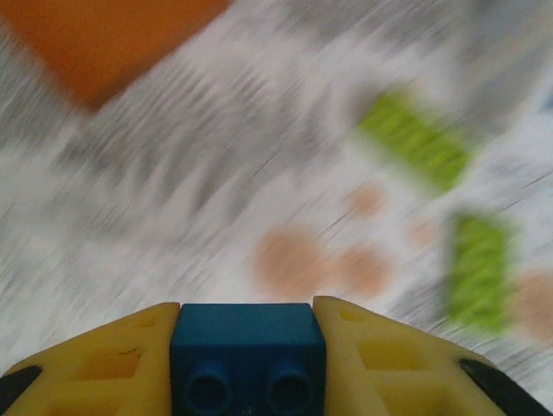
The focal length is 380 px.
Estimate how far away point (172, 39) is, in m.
0.217
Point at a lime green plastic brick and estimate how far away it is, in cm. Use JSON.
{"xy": [400, 129], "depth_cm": 22.0}
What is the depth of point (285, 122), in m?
0.225
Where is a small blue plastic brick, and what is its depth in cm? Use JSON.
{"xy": [243, 359], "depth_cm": 7.1}
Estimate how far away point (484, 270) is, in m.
0.204
